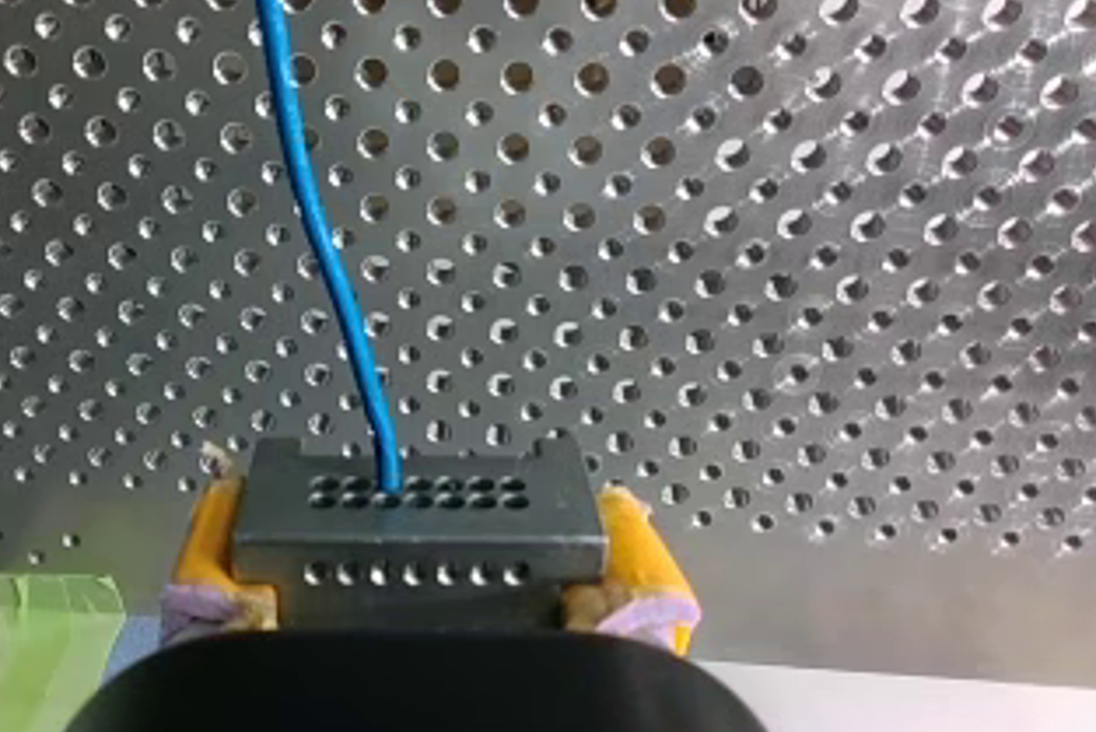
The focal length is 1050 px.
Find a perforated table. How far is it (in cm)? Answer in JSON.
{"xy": [796, 264], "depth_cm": 30.3}
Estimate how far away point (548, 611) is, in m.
0.12
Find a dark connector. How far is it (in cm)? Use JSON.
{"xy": [411, 520], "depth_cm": 11.6}
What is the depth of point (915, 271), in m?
0.30
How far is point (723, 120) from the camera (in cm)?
28.4
